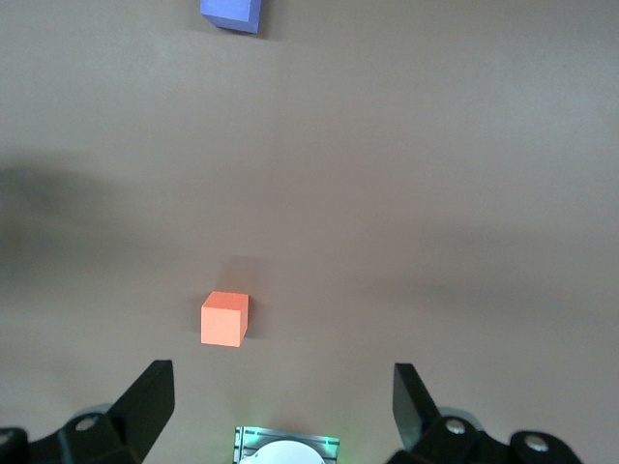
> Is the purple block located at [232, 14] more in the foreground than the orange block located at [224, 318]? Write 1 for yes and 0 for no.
1
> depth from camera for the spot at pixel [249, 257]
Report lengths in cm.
59.9cm.
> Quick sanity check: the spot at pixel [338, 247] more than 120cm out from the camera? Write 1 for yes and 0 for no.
0
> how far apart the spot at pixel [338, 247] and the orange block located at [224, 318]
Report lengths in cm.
20.5cm.
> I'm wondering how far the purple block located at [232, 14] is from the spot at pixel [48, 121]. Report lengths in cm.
32.6cm.
